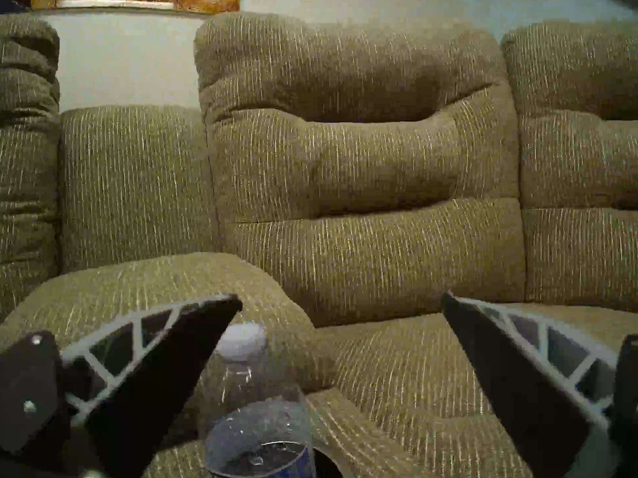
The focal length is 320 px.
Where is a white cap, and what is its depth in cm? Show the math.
Pixel: (244, 339)
Opposite edges: (238, 323), (242, 361)
Size in the image = sqrt((242 - 238)**2 + (361 - 323)**2) = 38 px
Actual size ~ 2.1 cm
Depth = focal length * actual size / size in the image = 320 * 2.1 / 38 = 17.7 cm
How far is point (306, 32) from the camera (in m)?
0.645
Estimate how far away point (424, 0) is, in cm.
135.3
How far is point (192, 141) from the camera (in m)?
0.670
